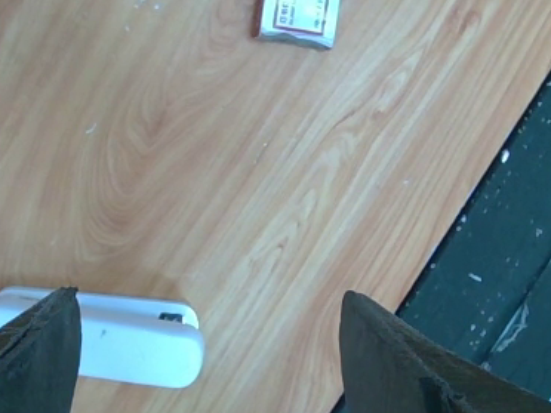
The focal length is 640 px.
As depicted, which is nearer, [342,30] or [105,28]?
[105,28]

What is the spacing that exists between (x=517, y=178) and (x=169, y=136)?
7.93 inches

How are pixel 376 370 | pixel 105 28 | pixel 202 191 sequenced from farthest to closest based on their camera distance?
pixel 202 191, pixel 105 28, pixel 376 370

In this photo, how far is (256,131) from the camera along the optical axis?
0.34m

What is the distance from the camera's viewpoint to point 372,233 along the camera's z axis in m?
0.37

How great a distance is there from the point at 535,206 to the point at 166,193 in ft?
0.70

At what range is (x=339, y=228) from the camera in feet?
1.18

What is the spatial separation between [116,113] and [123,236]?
0.06m

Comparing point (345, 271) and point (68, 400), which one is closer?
point (68, 400)

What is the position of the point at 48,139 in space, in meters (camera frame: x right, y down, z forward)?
(-0.114, -0.033, 0.311)

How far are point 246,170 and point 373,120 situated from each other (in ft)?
0.25

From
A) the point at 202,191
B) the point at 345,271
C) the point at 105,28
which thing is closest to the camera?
the point at 105,28

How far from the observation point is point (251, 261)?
34.9 cm

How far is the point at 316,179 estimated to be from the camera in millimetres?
352

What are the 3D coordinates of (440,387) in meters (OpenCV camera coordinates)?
(0.023, 0.026, 0.092)

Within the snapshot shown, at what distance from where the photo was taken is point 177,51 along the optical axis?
0.32 metres

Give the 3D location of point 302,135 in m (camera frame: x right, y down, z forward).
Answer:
(0.013, -0.038, 0.346)

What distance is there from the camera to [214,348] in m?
0.35

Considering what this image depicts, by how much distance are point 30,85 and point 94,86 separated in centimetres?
3.1

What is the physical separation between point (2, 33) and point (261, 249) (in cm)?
17.1

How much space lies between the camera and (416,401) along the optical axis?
0.10 meters

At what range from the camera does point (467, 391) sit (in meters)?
0.09

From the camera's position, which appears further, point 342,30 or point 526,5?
point 526,5
